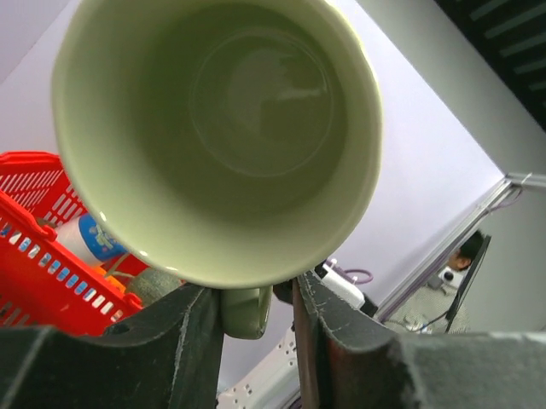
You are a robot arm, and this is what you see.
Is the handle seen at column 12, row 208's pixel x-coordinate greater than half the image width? no
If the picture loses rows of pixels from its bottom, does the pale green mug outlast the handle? yes
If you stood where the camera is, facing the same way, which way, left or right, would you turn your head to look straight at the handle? left
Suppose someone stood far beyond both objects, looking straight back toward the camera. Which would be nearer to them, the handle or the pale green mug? the handle
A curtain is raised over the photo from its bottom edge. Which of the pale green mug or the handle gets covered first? the handle
